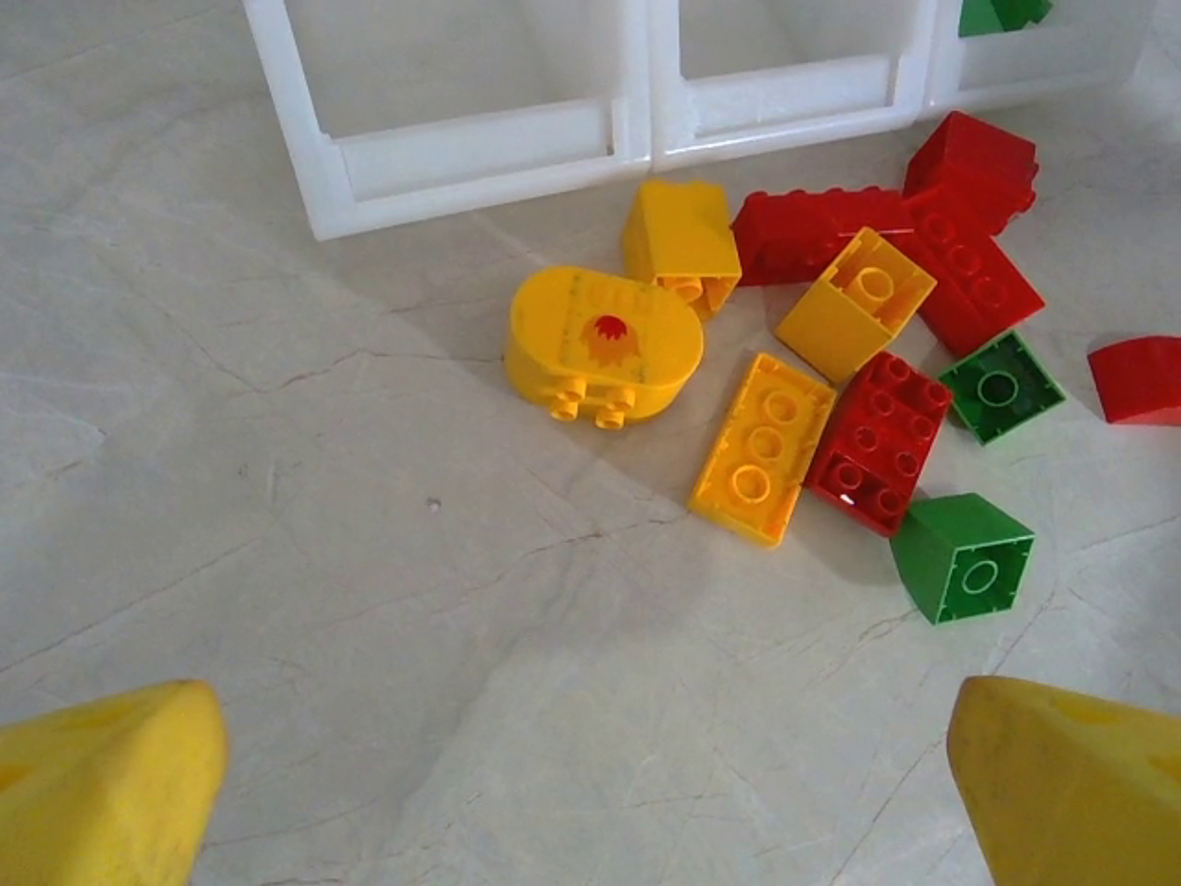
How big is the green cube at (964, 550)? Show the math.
Actual size ~ 4.0 cm
Edges: (953, 497), (977, 614)
Size in the image = sqrt((977 - 953)**2 + (614 - 497)**2) = 119 px
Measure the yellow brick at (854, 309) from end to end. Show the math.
Actual size ~ 4.8 cm
Edges: (810, 362), (902, 254)
Size in the image = sqrt((902 - 810)**2 + (362 - 254)**2) = 142 px
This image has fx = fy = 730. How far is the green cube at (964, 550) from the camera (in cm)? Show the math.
Depth = focal length * actual size / size in the image = 730 * 4.0 / 119 = 24.5 cm
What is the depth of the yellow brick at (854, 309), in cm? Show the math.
Depth = focal length * actual size / size in the image = 730 * 4.8 / 142 = 24.7 cm
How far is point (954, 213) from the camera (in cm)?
28.8
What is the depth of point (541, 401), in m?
0.247
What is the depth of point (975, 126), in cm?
29.3
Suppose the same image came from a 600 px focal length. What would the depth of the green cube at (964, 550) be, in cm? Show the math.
Depth = focal length * actual size / size in the image = 600 * 4.0 / 119 = 20.2 cm
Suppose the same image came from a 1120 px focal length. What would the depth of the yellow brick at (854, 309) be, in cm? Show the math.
Depth = focal length * actual size / size in the image = 1120 * 4.8 / 142 = 37.9 cm
